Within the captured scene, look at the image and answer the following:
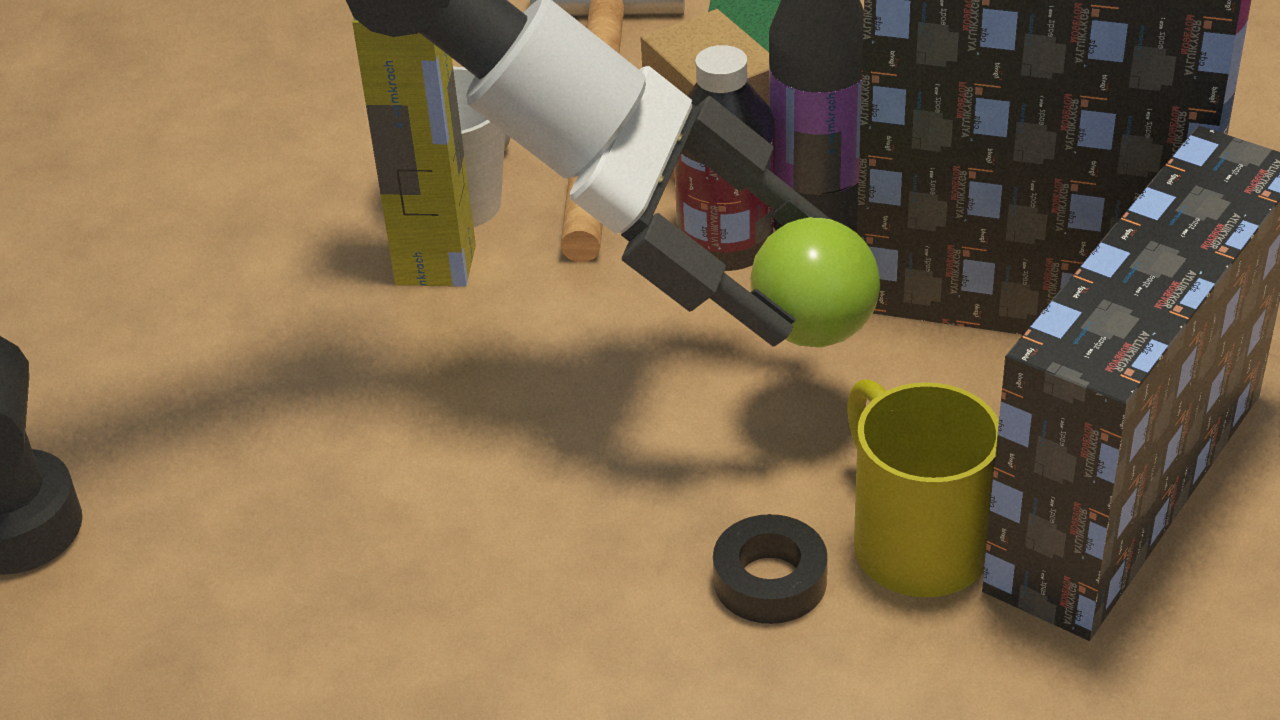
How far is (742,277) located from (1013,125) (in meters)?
0.22

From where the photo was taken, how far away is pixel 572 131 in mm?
1029

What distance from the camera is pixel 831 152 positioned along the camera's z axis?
4.028ft

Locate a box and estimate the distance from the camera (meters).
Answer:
(1134, 382), 0.929 meters

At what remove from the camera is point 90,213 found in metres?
1.33

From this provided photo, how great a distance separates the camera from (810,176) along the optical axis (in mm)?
1240

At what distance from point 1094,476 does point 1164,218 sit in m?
0.14

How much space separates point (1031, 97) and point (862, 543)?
10.05 inches

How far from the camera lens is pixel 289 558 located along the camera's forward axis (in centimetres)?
109.9

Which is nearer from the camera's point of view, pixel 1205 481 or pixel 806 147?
pixel 1205 481

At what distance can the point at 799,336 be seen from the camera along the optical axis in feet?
3.55

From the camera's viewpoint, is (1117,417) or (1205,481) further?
(1205,481)

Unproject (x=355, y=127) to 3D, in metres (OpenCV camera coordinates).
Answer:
(-0.194, -0.158, 1.393)

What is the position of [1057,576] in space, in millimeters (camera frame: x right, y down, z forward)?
(207, 107, 1016)

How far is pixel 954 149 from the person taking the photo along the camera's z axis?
1.13 meters

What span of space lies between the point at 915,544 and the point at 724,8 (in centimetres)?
51.7

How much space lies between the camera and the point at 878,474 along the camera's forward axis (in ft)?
3.33

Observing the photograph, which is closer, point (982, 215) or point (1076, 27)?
point (1076, 27)
